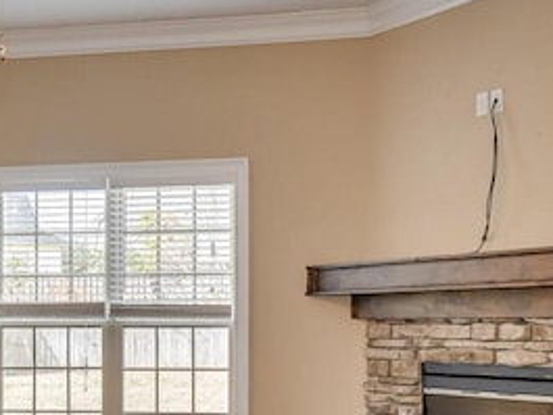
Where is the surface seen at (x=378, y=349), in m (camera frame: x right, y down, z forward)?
(0.59, 0.83, 5.72)

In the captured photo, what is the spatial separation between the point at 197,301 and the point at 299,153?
1.10 metres

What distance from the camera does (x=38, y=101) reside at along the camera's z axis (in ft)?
20.5

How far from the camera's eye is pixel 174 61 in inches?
243

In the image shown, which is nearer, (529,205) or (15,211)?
(529,205)

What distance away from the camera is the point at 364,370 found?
5.80 m

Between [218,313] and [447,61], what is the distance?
199 centimetres

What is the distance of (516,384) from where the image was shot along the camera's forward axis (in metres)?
5.07

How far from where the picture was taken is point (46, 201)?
20.3 ft

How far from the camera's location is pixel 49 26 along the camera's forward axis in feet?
20.1

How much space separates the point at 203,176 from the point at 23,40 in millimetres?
1461

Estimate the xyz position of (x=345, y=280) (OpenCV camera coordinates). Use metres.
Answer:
(0.39, 0.42, 5.68)

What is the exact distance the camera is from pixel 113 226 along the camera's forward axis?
6113 mm

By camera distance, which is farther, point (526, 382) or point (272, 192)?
point (272, 192)

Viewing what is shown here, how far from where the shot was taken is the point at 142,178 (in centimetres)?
611

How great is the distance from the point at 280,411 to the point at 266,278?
2.67 ft

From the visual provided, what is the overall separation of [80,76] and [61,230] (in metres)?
0.99

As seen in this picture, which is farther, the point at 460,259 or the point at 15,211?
the point at 15,211

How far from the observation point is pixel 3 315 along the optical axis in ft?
20.1

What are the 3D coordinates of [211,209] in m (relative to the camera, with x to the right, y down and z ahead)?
(-0.40, 0.01, 6.08)

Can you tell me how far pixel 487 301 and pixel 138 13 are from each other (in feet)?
8.71
